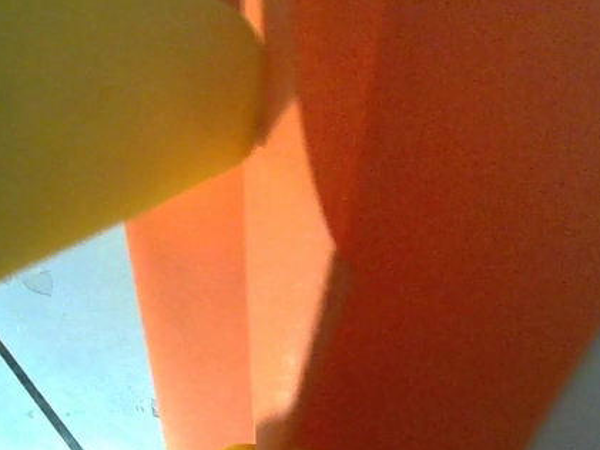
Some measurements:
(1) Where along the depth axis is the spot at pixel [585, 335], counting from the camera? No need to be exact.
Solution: 3 inches
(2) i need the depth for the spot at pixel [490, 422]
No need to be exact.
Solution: 3 inches
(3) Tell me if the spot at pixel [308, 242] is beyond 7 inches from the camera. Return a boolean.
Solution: false
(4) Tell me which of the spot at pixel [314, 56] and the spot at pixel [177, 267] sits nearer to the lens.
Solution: the spot at pixel [314, 56]
